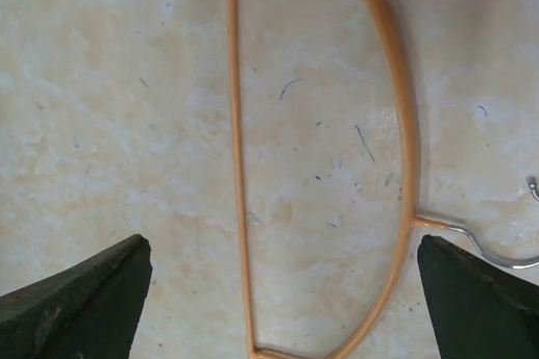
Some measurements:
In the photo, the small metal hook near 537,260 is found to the right of the gripper.
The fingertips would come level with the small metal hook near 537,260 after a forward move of 0.049m.
